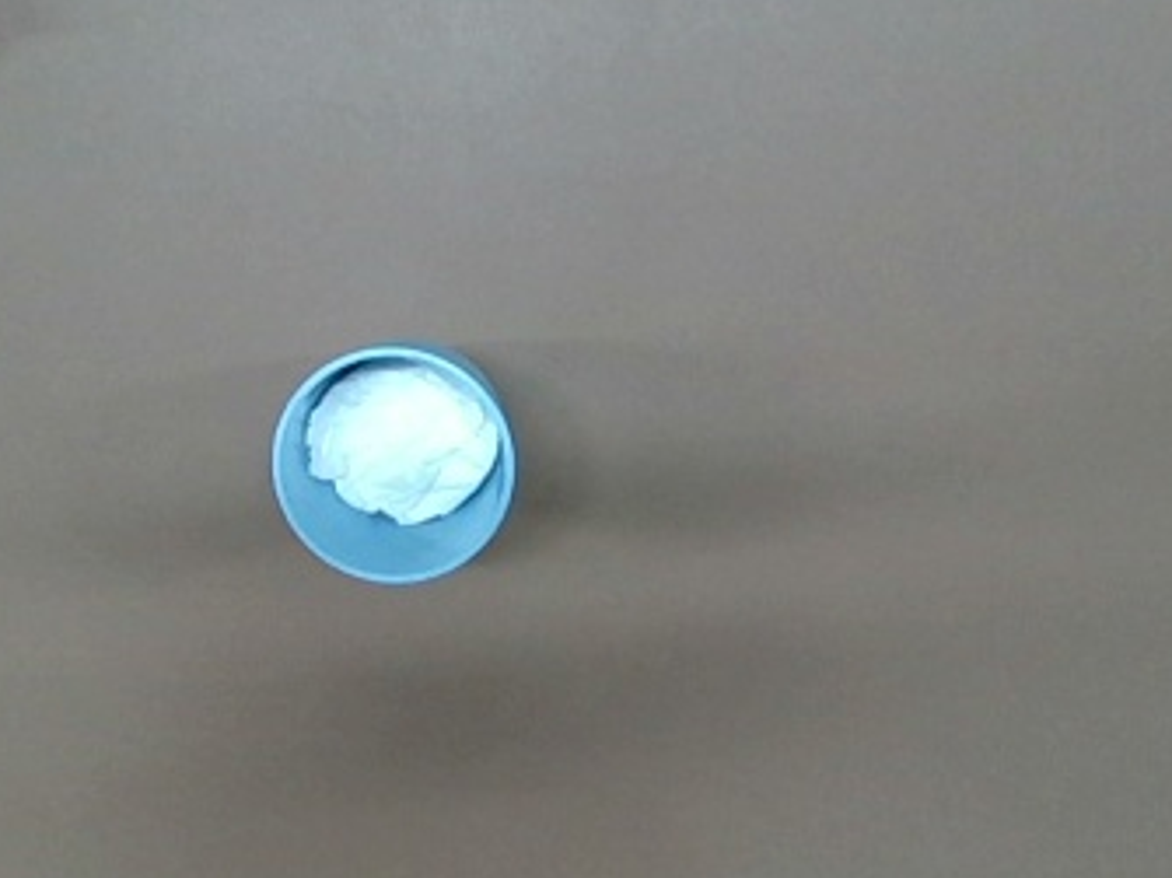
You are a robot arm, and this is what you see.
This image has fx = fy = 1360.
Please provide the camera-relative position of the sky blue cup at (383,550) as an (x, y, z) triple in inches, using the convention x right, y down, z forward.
-2.0, 1.4, 19.9
